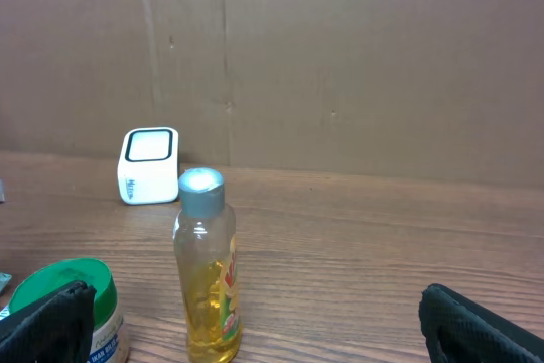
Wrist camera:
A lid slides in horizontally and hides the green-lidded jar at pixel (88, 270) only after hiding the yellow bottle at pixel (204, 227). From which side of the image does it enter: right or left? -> right
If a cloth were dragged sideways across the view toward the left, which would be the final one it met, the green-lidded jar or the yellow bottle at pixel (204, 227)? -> the green-lidded jar
